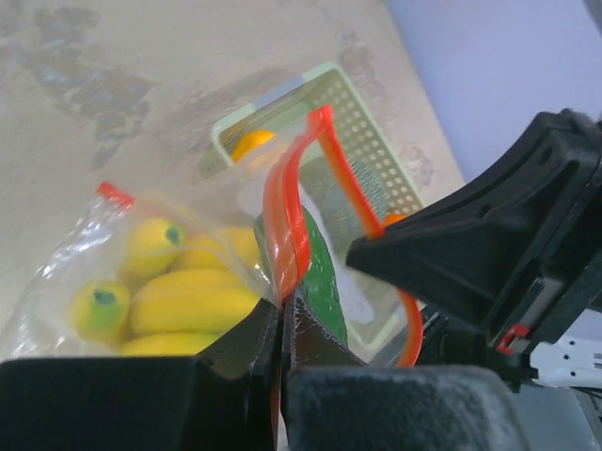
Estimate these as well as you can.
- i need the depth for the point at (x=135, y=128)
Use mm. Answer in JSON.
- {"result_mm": 389}
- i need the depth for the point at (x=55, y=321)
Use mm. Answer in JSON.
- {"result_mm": 290}
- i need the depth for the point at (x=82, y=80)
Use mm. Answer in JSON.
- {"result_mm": 369}
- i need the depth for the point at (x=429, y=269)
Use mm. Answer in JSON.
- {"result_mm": 189}
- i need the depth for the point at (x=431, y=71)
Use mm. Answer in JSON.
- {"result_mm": 707}
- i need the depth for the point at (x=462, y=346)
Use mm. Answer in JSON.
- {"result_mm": 536}
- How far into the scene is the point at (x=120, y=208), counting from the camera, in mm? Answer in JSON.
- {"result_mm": 367}
